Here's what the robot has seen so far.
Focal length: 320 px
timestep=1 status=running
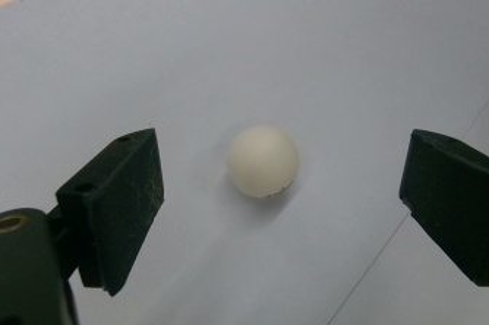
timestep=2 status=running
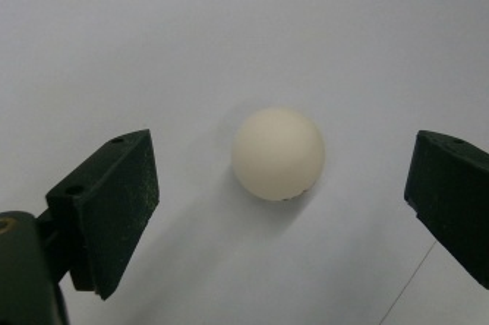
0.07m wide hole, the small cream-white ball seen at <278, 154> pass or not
Yep.
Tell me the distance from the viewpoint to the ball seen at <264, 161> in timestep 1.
Approximately 0.161m.
